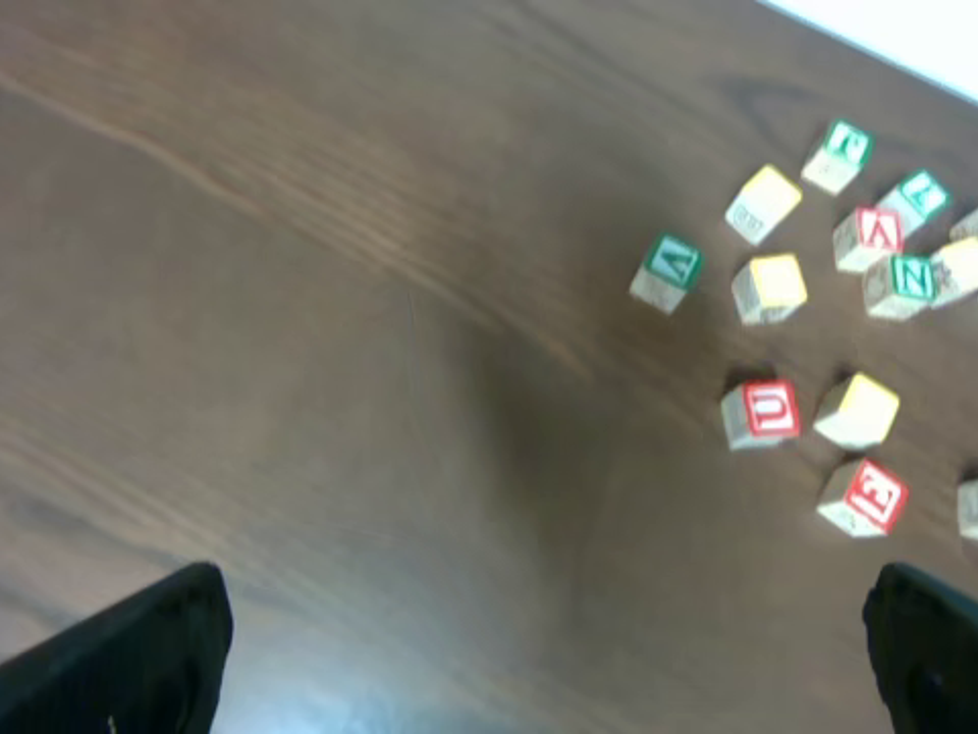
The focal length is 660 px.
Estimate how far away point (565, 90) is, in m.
0.46
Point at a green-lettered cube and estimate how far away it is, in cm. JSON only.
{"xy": [838, 160], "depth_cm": 43.6}
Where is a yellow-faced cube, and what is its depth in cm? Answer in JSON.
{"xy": [860, 406], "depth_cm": 37.4}
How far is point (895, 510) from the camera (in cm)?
35.7
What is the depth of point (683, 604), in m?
0.36
